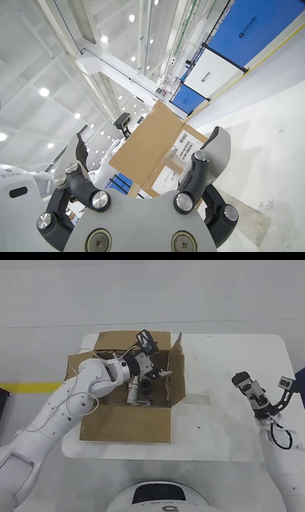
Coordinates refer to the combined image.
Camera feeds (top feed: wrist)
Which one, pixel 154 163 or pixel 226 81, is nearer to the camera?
pixel 154 163

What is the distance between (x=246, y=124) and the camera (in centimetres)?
34.6

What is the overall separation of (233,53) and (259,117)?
291.4 cm

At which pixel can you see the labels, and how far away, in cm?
(184, 145), 33.3 cm

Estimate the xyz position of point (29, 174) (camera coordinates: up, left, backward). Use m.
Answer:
(-0.184, 0.412, -0.389)

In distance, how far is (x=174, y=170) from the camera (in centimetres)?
31.6

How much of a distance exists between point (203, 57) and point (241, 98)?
4.781 ft

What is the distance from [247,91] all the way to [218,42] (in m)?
1.273

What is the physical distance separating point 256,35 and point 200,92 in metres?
1.980

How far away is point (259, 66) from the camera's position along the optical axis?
1956 millimetres

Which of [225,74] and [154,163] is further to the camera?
[225,74]

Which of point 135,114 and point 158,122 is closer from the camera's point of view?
point 158,122

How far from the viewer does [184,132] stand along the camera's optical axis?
0.341m

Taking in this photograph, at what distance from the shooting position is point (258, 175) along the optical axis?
0.218 meters

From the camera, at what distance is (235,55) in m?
2.287

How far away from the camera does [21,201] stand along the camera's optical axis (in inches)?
12.29

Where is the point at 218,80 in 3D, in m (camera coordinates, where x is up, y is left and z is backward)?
(1.152, -1.947, -2.982)

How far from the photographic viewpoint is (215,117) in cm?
247.3
